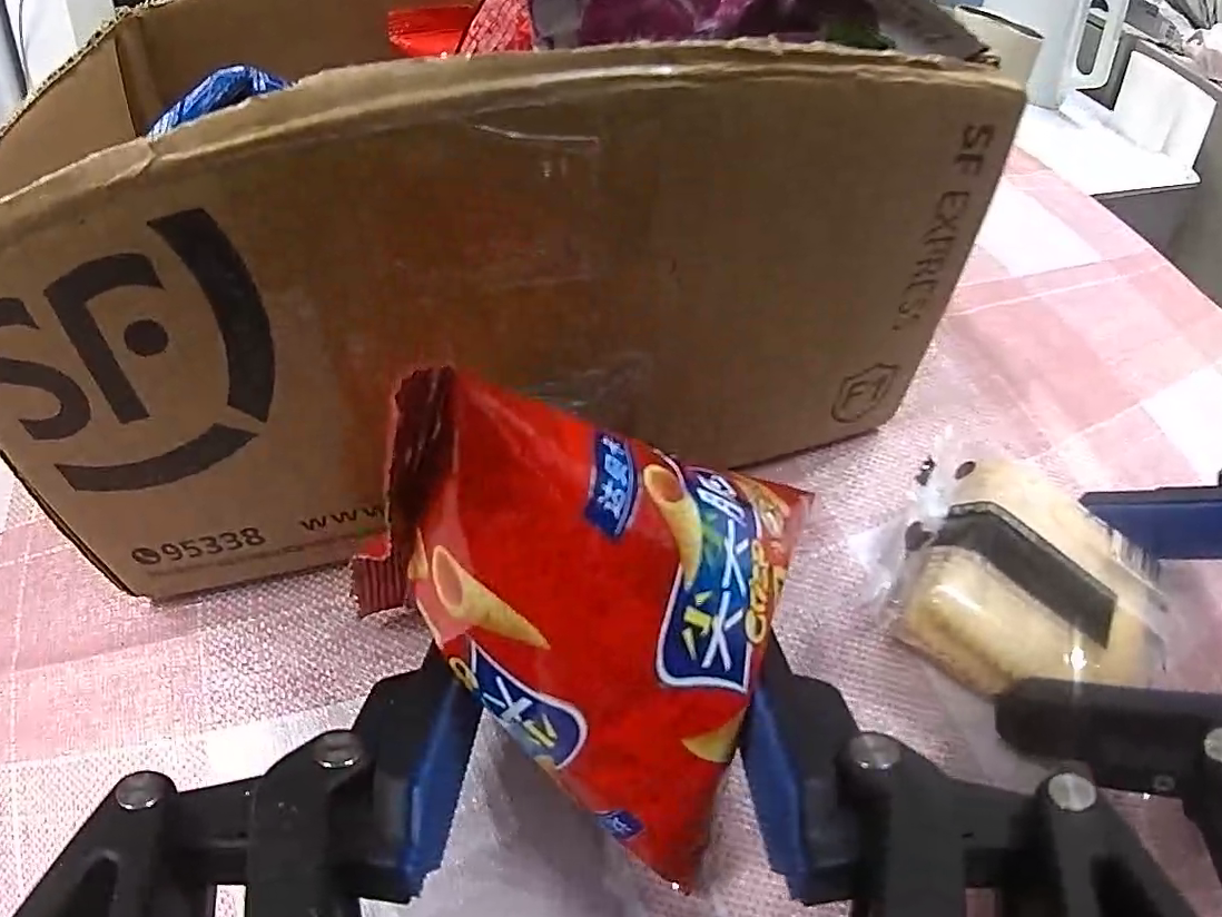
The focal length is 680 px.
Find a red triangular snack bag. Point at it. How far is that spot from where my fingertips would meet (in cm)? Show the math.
Where the fingertips would meet: at (612, 624), depth: about 13.1 cm
Red triangular snack bag: at (603, 624), depth: about 9.0 cm
Ahead = object depth - fingertip depth = 9.0 - 13.1 = -4.1 cm
Right of the fingertips: about -0.1 cm
Down from the fingertips: about -1.1 cm
Total distance = sqrt(ahead^2 + right^2 + down^2) = sqrt((-4.1)^2 + (-0.1)^2 + (-1.1)^2) = 4.2 cm
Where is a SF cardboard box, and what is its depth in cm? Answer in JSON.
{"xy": [514, 257], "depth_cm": 10.5}
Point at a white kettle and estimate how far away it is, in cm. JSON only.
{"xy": [1058, 12], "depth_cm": 71.3}
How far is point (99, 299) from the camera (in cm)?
8.2
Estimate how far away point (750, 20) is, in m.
0.10
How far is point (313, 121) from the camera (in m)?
0.08
